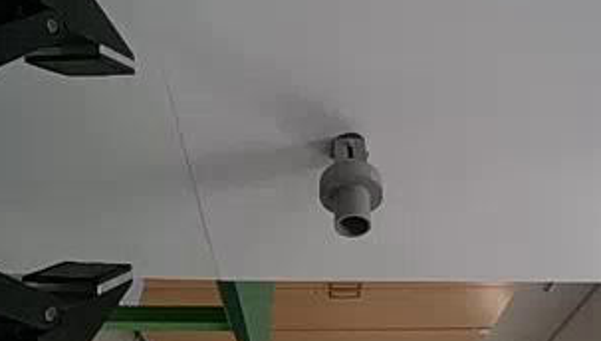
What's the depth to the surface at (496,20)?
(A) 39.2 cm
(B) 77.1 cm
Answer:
A
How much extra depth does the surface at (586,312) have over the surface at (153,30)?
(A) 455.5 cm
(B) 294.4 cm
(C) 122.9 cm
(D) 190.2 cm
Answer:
D
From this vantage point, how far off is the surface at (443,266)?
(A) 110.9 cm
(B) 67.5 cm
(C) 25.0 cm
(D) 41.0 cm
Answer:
B
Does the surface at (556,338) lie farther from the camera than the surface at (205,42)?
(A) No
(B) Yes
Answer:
B
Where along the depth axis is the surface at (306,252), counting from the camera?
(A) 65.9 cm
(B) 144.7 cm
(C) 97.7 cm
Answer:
A
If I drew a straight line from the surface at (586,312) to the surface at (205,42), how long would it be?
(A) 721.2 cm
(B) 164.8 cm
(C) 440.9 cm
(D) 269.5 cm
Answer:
D
